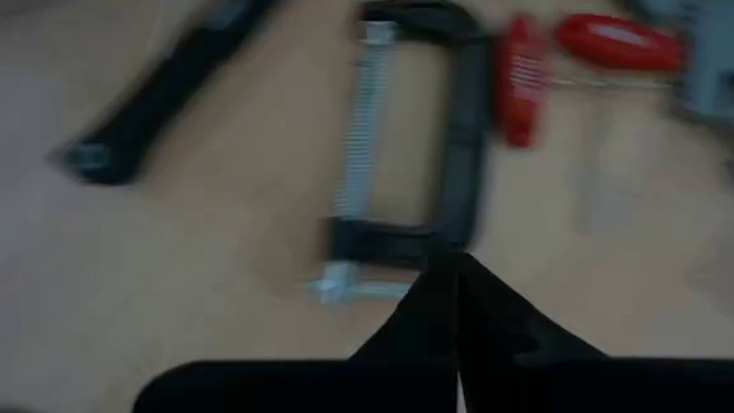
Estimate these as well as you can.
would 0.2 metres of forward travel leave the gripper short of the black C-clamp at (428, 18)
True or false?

False

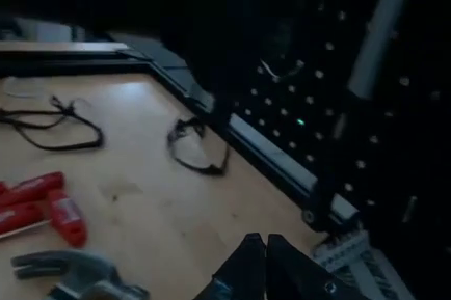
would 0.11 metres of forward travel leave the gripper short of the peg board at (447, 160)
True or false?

True

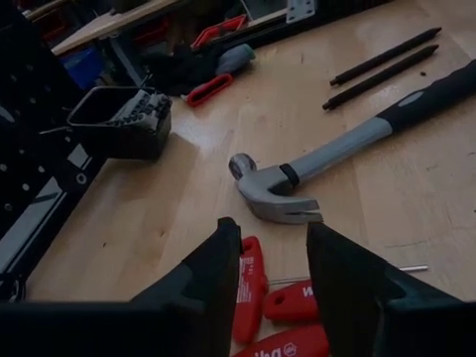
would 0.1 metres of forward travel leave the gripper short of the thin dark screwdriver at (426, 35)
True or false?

True

